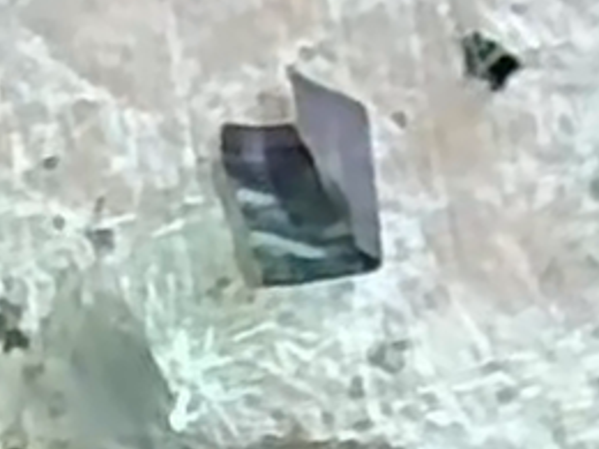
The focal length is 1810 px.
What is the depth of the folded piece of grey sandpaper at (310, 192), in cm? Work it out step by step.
Edges: (293, 70), (293, 287)
Actual size: about 8.8 cm
Size in pixels = 287 - 70 = 217 px
Depth = focal length * actual size / size in pixels = 1810 * 8.8 / 217 = 73.4 cm
